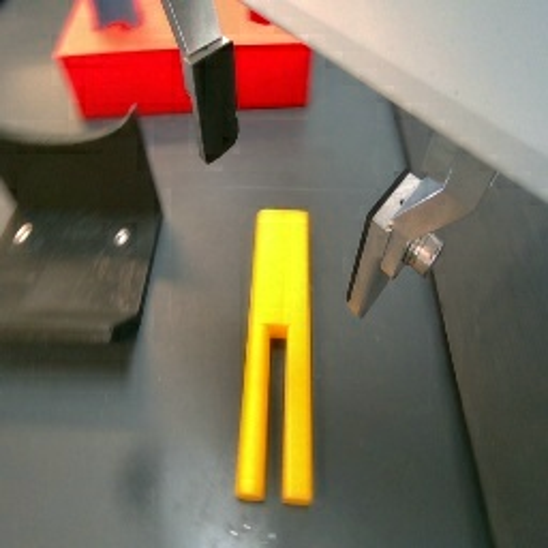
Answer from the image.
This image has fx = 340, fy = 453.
Operator: Relative to the camera, is the spot at pixel (294,135) farther off than the spot at pixel (307,431)?
Robot: yep
Operator: distance camera the spot at pixel (369,403)
Robot: around 205 mm
Operator: need distance the spot at pixel (294,135) to the spot at pixel (262,204)
Robot: around 75 mm
Operator: Give the depth of the spot at pixel (262,204) relative to the camera.
Robot: around 279 mm
Operator: Tell me how far it is between the spot at pixel (369,403) and the spot at pixel (386,144).
Robot: around 193 mm
